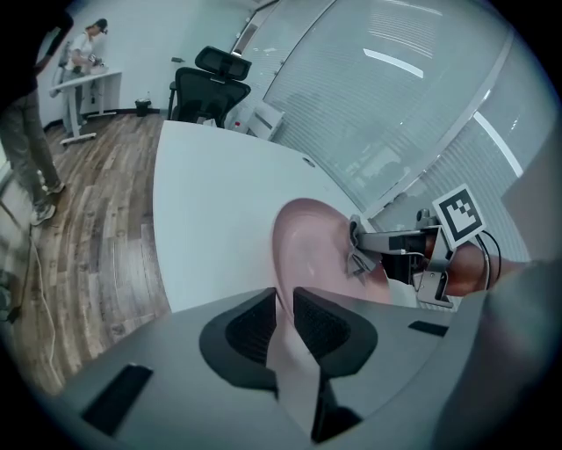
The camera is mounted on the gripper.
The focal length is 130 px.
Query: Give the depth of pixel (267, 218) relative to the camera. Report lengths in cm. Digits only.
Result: 19.7
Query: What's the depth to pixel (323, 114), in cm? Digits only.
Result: 52.1
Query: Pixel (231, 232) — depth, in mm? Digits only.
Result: 151
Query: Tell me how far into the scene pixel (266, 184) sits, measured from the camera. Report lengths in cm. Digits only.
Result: 25.2
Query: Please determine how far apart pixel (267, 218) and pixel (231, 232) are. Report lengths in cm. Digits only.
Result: 6.2
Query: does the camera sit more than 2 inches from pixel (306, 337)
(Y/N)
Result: Y.
